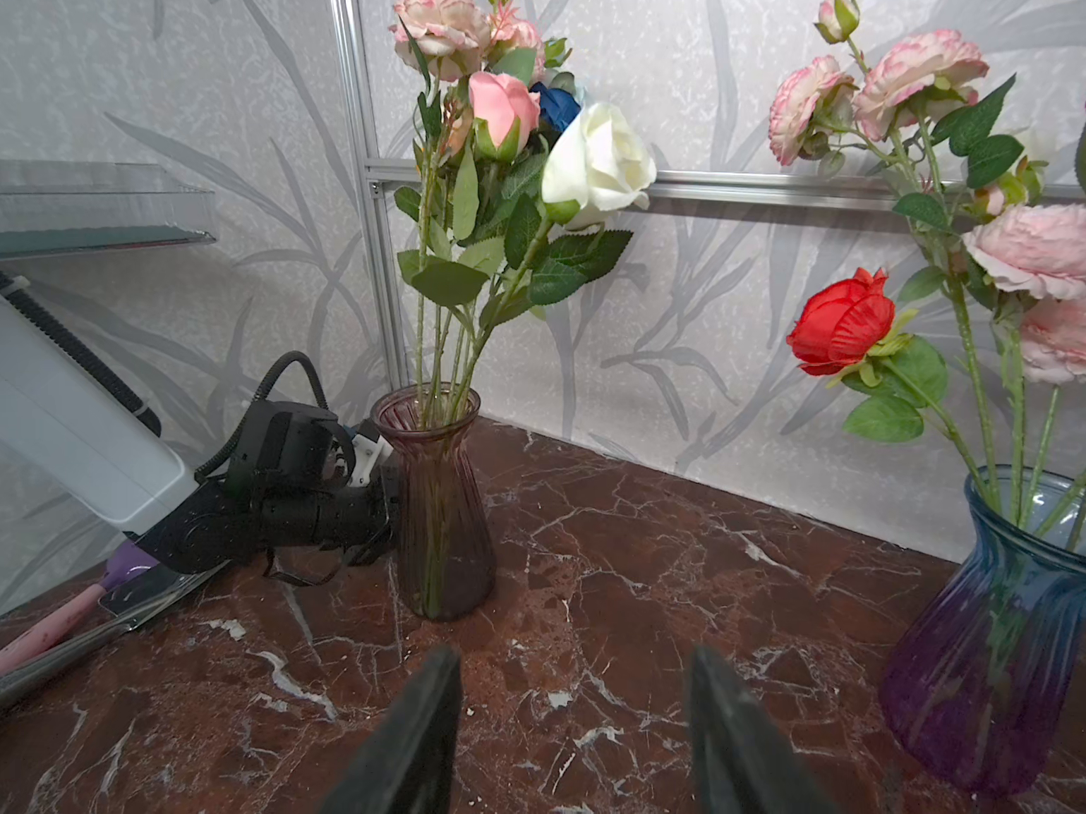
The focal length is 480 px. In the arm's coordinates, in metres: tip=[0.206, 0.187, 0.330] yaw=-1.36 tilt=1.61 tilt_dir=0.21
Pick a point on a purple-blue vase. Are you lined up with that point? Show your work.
Purple-blue vase: at (983, 659)
Going straight down, the gripper lands: below the picture
Offset right in the picture ≈ 0.294 m
Offset up in the picture ≈ 0.166 m
Picture right, in the arm's axes = (cos(yaw), sin(yaw)) = (cos(-1.36), sin(-1.36)) = (0.209, -0.978)
Picture up, in the arm's axes = (-sin(yaw), cos(yaw)) = (0.978, 0.209)
Move = offset right × picture right + offset up × picture up = 0.294 × (0.209, -0.978) + 0.166 × (0.978, 0.209) = (0.224, -0.253) m
Target = tip + move = (0.206, 0.187) + (0.224, -0.253) = (0.430, -0.066) m
Distance to move = √(0.224² + (-0.253)²) = 0.338 m
Lined up (within 0.02 m)? 0.338 ≥ 0.02, so no
